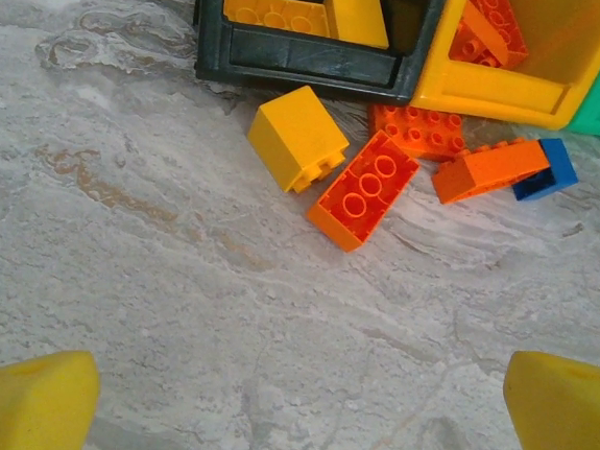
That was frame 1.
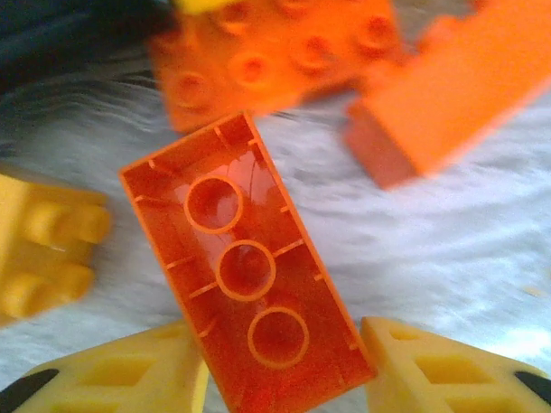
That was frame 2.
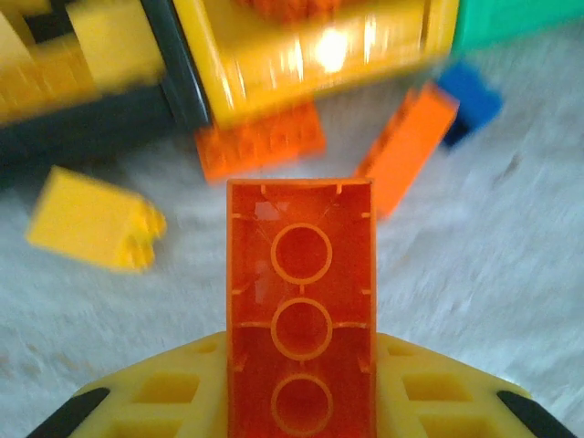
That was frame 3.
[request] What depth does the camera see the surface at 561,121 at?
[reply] The surface at 561,121 appears at a camera distance of 8.0in.
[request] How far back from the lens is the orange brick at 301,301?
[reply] Measured from the camera, the orange brick at 301,301 is 2.9in away.
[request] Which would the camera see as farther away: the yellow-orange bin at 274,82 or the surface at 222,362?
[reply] In this photo, of the yellow-orange bin at 274,82 and the surface at 222,362, the more distant one is the yellow-orange bin at 274,82.
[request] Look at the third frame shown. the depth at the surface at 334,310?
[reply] The camera is separated from the surface at 334,310 by 3.0in.
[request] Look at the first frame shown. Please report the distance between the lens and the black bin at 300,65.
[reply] The black bin at 300,65 lies at roughly 8.3in from the camera.
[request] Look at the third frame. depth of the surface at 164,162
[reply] The camera sees the surface at 164,162 at a depth of 7.3in.
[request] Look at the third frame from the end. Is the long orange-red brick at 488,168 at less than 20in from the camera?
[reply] Yes.
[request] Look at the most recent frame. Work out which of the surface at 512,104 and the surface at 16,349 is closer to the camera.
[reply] From the camera's viewpoint, the closer of the surface at 512,104 and the surface at 16,349 is the surface at 16,349.
